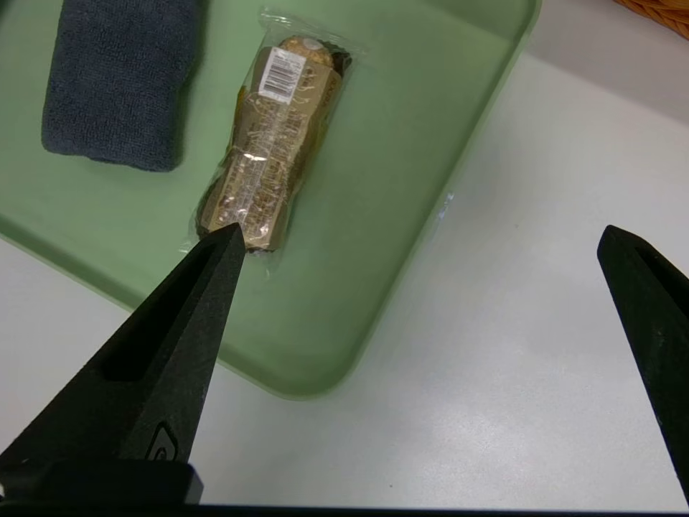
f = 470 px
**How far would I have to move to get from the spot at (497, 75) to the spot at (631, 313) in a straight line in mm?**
190 mm

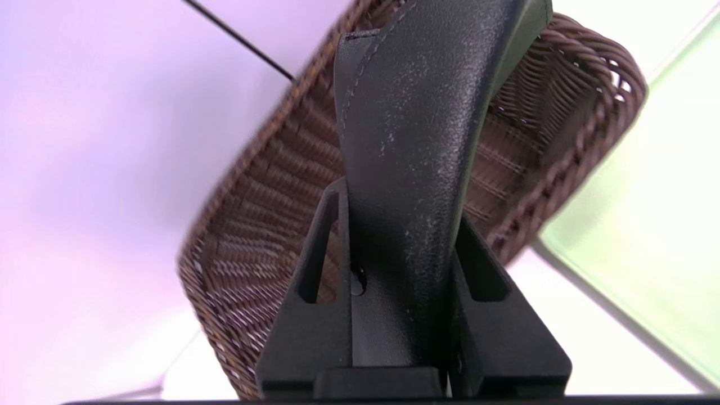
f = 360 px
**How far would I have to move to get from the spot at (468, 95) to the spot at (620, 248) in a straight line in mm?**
228 mm

